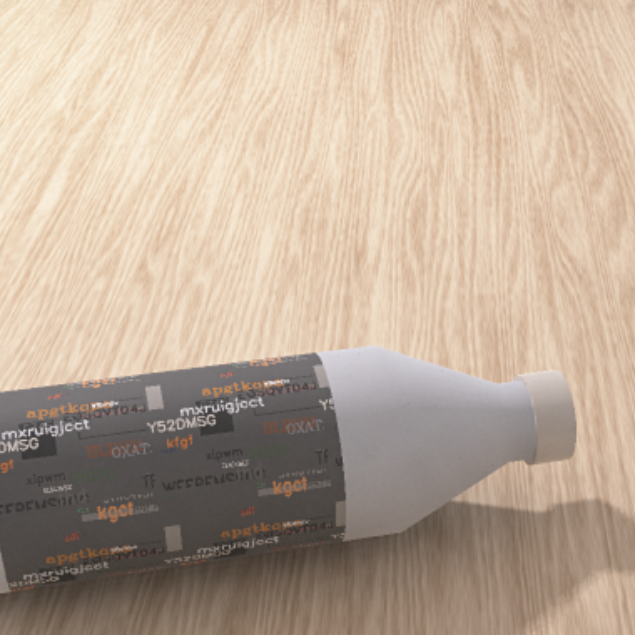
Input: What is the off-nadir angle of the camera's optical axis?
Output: 63°
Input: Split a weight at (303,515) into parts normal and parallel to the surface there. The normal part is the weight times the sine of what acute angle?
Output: 8°
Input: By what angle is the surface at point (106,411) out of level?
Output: 18°
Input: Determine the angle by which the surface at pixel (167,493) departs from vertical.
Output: 19°
